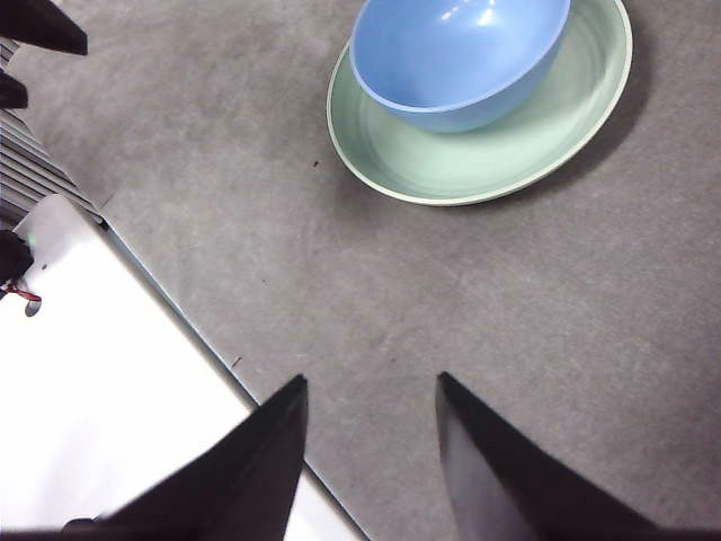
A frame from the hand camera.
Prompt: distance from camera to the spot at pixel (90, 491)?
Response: The distance between the lens and the spot at pixel (90, 491) is 35.3 cm.

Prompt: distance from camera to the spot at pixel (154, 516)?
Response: The distance between the lens and the spot at pixel (154, 516) is 6.9 cm.

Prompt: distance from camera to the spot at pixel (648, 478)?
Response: The distance between the lens and the spot at pixel (648, 478) is 24.4 cm.

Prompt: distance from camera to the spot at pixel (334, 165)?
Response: The distance between the lens and the spot at pixel (334, 165) is 38.3 cm.

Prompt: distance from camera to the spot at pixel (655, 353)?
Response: The distance between the lens and the spot at pixel (655, 353) is 26.1 cm.

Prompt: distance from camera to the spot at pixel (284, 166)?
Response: The distance between the lens and the spot at pixel (284, 166) is 40.0 cm.

